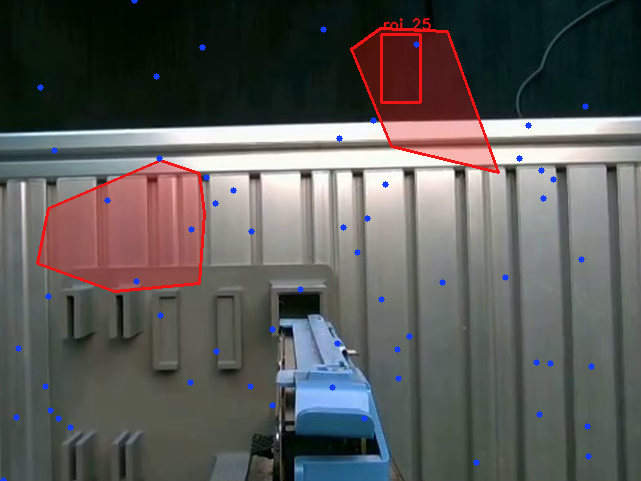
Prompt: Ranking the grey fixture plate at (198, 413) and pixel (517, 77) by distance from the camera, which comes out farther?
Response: pixel (517, 77)

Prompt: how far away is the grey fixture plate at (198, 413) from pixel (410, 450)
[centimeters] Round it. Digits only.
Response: 16

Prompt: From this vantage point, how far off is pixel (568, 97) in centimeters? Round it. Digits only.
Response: 125

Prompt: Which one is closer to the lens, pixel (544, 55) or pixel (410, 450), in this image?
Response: pixel (410, 450)

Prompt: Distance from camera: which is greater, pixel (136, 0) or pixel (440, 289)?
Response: pixel (136, 0)

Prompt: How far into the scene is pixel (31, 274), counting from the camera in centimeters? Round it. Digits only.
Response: 38

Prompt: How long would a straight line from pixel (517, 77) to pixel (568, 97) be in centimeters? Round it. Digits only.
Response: 13

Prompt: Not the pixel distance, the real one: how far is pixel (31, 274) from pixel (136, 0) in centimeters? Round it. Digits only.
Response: 104

